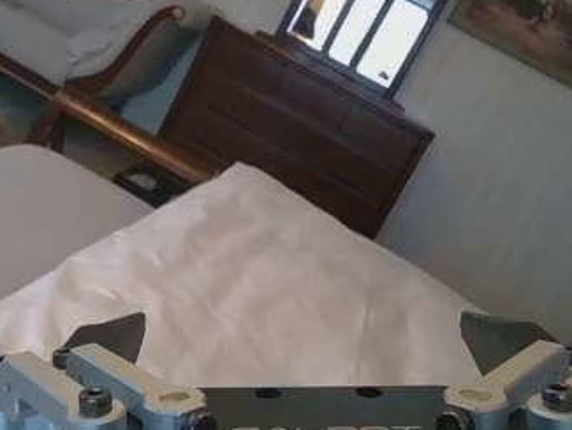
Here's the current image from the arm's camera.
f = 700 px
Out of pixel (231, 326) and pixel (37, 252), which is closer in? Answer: pixel (231, 326)
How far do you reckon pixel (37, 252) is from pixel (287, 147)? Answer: 6.9 ft
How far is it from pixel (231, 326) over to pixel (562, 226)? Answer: 10.1 ft
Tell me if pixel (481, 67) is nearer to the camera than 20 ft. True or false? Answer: true
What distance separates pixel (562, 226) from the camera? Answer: 11.9 ft
